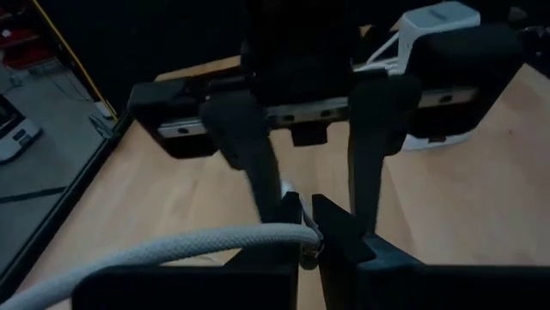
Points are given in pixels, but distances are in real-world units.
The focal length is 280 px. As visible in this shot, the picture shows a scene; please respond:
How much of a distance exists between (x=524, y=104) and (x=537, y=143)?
0.076 meters

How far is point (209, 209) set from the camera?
36.5cm

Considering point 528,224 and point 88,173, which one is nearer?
point 528,224

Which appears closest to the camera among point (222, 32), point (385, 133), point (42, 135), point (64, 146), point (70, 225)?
point (385, 133)

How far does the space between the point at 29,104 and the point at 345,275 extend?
4.432 meters

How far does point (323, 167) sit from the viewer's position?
37.0 cm

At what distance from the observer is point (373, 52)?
1.755ft

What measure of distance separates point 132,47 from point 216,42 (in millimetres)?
365

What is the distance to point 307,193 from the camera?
344mm

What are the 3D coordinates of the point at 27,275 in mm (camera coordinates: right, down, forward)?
(-322, 152, 357)

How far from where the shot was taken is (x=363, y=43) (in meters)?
0.569

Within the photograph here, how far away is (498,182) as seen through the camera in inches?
11.50

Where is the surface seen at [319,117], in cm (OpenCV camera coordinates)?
(2.6, -2.4, 16.8)

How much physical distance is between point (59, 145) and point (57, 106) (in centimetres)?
98.6

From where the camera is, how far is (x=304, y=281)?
0.877ft

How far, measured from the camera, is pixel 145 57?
1161 millimetres

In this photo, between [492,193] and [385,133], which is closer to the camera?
[385,133]

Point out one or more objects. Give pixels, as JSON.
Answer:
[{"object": "USB", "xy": [215, 245]}]
